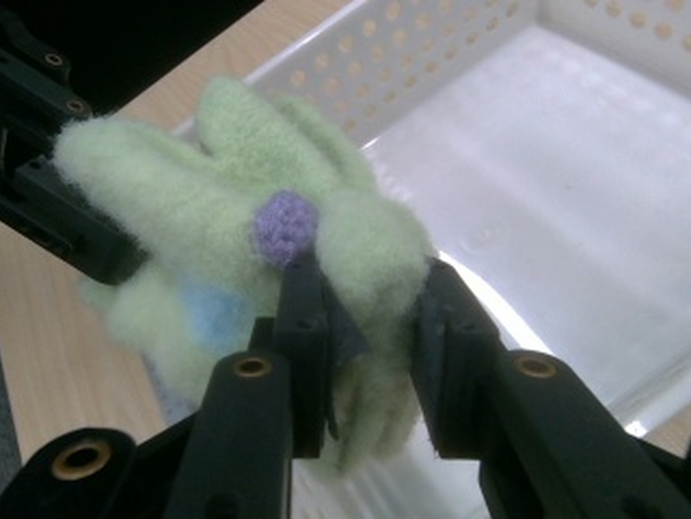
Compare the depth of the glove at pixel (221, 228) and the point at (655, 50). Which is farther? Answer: the point at (655, 50)
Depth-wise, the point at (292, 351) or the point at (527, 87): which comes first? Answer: the point at (292, 351)
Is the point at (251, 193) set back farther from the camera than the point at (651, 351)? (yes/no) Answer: no
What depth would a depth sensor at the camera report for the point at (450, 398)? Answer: 3.0 inches
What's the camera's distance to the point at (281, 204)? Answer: 3.5 inches
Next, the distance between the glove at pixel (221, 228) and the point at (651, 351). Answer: 7.6 inches
